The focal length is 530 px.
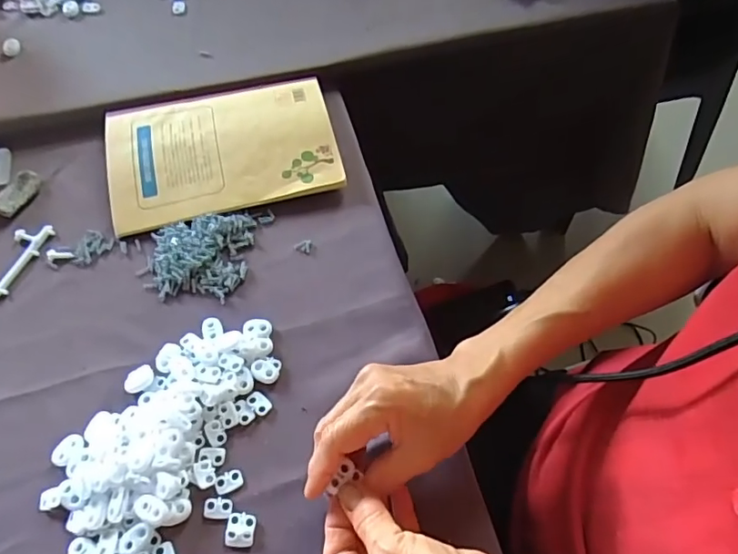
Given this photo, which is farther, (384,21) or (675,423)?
(384,21)

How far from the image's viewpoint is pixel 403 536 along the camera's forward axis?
280 mm

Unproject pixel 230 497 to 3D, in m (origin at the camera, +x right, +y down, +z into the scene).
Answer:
(-0.094, 0.151, 0.365)

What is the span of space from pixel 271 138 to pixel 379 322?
0.208m

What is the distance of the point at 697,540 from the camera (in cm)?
26.0

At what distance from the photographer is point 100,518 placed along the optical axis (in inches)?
14.04

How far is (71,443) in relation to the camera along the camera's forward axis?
387 mm

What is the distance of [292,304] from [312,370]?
59 millimetres

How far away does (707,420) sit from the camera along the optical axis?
0.897 ft

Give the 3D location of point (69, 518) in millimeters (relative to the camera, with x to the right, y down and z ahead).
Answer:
(-201, 162, 363)

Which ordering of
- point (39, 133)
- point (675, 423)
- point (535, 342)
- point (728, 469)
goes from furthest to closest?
1. point (39, 133)
2. point (535, 342)
3. point (675, 423)
4. point (728, 469)

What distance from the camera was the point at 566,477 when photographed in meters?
0.361

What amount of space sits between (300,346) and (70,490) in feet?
0.599

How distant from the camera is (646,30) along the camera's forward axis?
631mm

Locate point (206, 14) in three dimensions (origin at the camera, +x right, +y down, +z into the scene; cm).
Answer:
(-18.5, -29.9, 60.9)

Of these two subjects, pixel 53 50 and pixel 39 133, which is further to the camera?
pixel 53 50

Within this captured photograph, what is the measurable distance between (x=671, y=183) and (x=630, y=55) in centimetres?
51.3

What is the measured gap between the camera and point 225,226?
18.51 inches

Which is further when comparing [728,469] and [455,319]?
[455,319]

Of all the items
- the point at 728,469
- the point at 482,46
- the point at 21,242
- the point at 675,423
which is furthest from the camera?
the point at 482,46

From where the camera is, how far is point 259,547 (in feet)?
1.151

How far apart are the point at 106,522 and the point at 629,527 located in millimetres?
330

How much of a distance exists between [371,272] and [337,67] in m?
0.251
